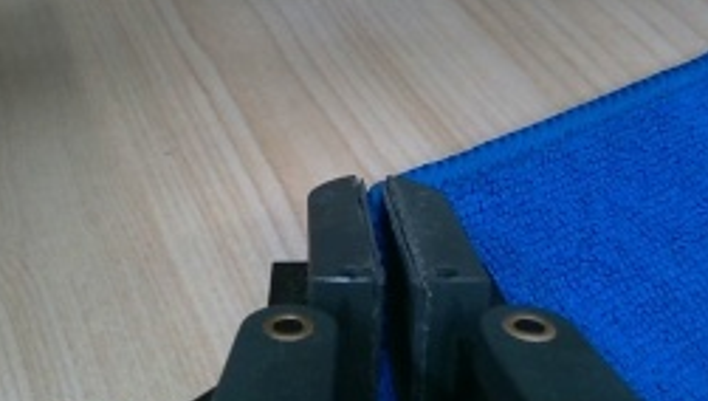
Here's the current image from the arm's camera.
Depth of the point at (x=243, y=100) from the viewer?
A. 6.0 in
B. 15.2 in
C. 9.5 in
A. 6.0 in
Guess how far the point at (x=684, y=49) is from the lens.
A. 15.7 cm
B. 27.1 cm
A. 15.7 cm
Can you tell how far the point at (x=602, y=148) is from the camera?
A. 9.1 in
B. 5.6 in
B. 5.6 in
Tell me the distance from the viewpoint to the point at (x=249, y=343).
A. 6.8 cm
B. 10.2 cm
A. 6.8 cm
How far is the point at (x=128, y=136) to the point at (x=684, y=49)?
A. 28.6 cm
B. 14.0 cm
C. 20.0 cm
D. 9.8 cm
B. 14.0 cm
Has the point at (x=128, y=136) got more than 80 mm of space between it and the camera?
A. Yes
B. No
A. Yes
